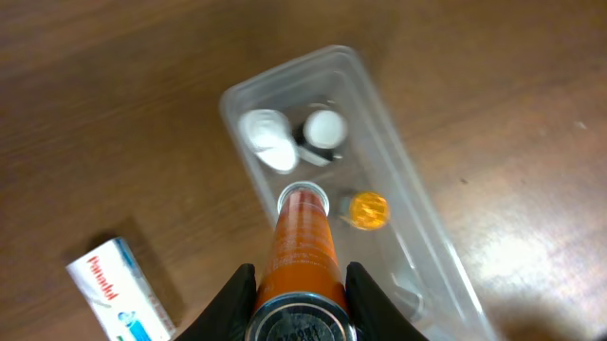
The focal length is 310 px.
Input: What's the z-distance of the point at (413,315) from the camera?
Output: 36.3cm
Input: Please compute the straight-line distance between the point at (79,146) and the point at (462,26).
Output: 49.8cm
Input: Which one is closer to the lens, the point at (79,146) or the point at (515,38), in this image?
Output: The point at (79,146)
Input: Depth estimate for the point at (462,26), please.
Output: 40.3cm
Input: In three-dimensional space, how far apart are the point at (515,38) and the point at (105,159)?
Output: 54.0cm
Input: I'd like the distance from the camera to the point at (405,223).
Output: 37.2cm
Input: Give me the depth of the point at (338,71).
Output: 30.8cm
